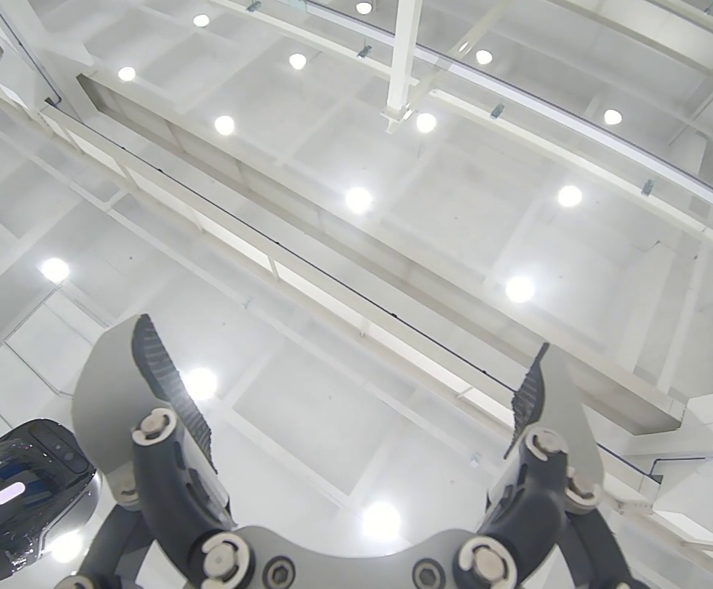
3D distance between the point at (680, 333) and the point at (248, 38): 6.57 metres
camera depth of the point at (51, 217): 4.87 metres
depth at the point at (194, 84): 5.02 metres
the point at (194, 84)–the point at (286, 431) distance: 4.84 metres
